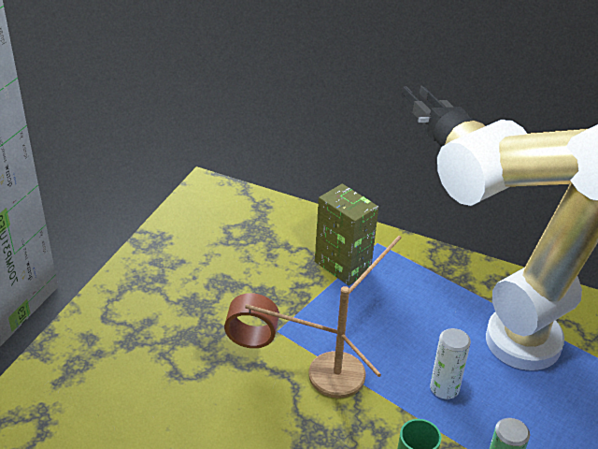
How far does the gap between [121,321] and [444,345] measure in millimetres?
619

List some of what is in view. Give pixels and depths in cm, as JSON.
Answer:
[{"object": "box", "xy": [345, 233], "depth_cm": 172.0}]

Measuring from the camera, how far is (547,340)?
1646 mm

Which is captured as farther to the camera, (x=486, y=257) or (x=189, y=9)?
(x=189, y=9)

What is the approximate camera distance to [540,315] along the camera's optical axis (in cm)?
153.8

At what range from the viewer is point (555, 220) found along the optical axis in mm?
1450

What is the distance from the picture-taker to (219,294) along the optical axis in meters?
1.760

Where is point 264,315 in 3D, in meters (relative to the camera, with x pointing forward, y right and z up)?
(1.537, -0.059, -0.159)

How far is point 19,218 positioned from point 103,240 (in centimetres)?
48.0

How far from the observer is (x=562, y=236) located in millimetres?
1440

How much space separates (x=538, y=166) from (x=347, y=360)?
1.669 ft

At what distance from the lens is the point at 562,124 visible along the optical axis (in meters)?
3.457

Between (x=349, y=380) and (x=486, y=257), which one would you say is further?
(x=486, y=257)

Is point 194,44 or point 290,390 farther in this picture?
point 194,44

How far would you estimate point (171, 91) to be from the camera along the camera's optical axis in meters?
3.547

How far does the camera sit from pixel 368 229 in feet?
5.688

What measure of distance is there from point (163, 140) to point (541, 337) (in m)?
1.978

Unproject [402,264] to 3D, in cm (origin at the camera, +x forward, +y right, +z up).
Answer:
(184.7, 21.6, -8.3)
